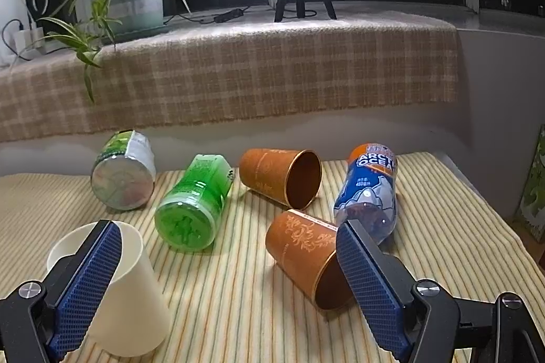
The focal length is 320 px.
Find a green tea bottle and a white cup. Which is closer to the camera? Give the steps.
Green tea bottle: at (189, 212), depth ≈ 30.8 cm
White cup: at (131, 323), depth ≈ 19.4 cm
Depths: 19.4 < 30.8
Closer to the camera: white cup
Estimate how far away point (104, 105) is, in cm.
50.4
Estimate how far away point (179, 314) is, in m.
0.254
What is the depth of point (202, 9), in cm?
119.4
